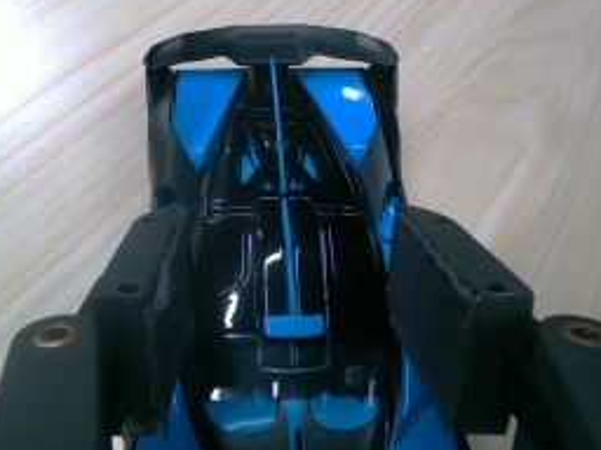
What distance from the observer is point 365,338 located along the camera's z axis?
0.089m

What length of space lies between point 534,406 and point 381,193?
0.053 metres

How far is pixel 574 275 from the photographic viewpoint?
0.152 m

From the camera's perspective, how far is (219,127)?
0.377 feet

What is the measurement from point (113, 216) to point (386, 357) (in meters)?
0.090

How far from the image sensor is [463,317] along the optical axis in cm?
7.1

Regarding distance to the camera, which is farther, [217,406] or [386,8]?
[386,8]

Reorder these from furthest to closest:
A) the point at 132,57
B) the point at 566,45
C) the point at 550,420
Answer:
the point at 566,45, the point at 132,57, the point at 550,420

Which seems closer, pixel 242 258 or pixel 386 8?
pixel 242 258

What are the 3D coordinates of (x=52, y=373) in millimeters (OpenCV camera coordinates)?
(-29, 18, 58)

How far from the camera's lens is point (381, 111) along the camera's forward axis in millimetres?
126

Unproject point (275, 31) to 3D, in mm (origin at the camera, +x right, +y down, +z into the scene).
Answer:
(-7, -51, 132)

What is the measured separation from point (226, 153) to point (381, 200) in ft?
0.111

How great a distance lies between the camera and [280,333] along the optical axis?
3.29 inches

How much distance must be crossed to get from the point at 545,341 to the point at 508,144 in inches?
4.79

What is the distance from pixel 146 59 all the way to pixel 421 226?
0.080m

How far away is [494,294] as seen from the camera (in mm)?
69

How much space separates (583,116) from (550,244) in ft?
0.192

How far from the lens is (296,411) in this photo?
8.5 centimetres

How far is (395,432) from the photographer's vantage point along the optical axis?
0.304 feet

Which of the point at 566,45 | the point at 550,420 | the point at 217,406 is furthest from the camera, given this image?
the point at 566,45

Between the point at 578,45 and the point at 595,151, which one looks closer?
the point at 595,151

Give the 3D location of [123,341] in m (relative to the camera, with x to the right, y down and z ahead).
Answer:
(-0.024, 0.016, 0.068)
